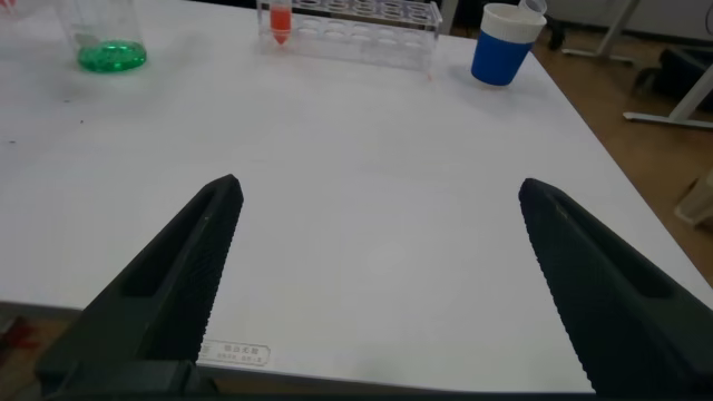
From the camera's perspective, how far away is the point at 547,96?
1.658 ft

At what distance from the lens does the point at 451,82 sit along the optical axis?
50.1 centimetres

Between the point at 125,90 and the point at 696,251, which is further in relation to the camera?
the point at 696,251

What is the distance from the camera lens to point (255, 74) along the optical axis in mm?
458

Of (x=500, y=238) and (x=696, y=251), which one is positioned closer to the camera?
(x=500, y=238)

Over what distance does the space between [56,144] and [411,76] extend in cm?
41.1

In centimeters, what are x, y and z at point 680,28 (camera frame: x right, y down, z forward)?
(293.6, -158.5, 322.6)

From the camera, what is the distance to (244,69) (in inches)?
18.18

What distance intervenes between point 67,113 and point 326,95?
0.886 ft

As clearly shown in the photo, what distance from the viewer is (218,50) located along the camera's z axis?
49.2 cm

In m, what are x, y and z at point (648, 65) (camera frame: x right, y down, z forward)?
(2.282, -1.078, 2.765)

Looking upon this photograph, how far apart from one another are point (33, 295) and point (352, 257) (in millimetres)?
206

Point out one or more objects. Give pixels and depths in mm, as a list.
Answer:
- small white label (235, 353): 215 mm

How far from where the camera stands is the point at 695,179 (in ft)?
5.53

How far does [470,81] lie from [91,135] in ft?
1.51

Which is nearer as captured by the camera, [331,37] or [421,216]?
[421,216]

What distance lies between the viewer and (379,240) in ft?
0.95

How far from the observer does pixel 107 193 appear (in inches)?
11.43
